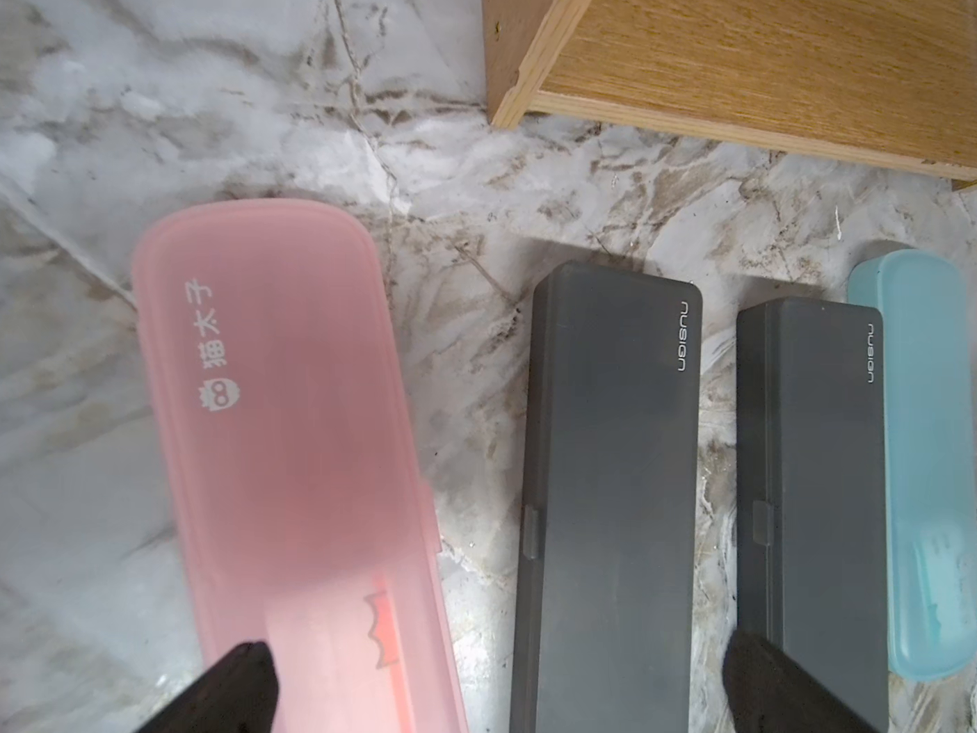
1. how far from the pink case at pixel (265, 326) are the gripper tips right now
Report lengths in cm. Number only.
11.6
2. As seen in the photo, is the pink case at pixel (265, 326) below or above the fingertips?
above
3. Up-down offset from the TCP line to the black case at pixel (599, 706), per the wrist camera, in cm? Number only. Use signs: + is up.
-8.7
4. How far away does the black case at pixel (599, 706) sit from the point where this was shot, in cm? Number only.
17.4
